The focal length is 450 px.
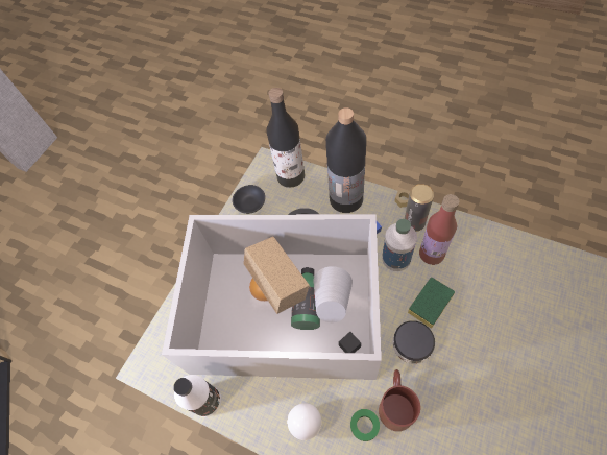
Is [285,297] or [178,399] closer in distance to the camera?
[178,399]

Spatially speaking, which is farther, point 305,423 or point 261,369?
point 261,369

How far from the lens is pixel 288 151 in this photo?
107.6cm

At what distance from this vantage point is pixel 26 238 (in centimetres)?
210.3

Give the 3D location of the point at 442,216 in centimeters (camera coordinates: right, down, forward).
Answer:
(27.9, -2.2, 90.6)

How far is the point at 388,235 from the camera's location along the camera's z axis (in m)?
0.974

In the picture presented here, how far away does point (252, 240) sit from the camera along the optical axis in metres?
1.050

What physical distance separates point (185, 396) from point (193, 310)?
20.6 cm

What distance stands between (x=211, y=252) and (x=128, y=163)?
4.577ft

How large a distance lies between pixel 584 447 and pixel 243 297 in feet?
2.440

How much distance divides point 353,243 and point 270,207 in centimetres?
25.9

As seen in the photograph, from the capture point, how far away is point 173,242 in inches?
79.76

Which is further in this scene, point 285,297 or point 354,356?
point 285,297

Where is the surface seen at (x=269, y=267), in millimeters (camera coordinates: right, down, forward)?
(-70, 83, 941)

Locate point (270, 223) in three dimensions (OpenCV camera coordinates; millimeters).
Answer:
(-71, -8, 977)

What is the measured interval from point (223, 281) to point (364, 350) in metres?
0.365

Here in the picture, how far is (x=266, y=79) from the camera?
2487 mm

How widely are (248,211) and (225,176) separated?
3.466ft

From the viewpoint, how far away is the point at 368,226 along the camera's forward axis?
0.969 metres

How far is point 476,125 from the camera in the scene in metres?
2.208

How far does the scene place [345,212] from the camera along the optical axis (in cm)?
114.8
